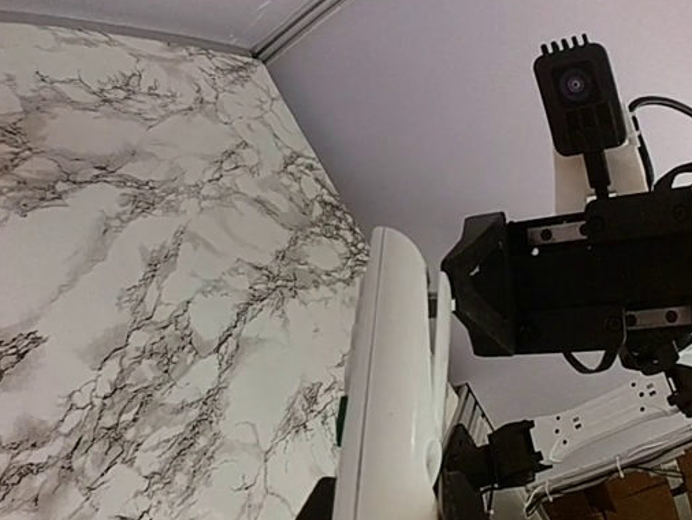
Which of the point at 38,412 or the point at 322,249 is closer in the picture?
the point at 38,412

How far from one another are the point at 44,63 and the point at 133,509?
0.414 m

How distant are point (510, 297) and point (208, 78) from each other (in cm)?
56.1

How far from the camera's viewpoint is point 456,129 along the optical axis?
2.322ft

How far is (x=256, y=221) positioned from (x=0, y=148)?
31.4 centimetres

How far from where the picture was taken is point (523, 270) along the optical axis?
20.9cm

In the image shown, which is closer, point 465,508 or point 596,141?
point 465,508

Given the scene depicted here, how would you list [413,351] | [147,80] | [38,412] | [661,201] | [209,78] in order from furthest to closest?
[209,78] → [147,80] → [38,412] → [661,201] → [413,351]

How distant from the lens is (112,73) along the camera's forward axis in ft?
1.488

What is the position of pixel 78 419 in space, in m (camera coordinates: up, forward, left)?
(-0.111, 0.277, 0.190)

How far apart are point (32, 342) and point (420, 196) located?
0.617 metres

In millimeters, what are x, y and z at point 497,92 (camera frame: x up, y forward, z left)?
(265, 668, -235)

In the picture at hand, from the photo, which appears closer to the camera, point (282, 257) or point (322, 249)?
point (282, 257)

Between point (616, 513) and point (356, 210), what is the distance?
2.257 metres

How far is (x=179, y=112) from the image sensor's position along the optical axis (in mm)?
525

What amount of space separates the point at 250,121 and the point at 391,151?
24.4 cm

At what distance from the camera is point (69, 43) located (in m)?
0.410

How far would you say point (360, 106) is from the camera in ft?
2.509

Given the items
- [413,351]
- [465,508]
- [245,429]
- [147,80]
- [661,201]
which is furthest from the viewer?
[147,80]

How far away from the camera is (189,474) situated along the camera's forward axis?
327 millimetres

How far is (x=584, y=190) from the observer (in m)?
0.206

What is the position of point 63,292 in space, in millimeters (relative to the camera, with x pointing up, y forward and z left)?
(-25, 313, 219)

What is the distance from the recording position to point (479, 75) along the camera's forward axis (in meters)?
0.673
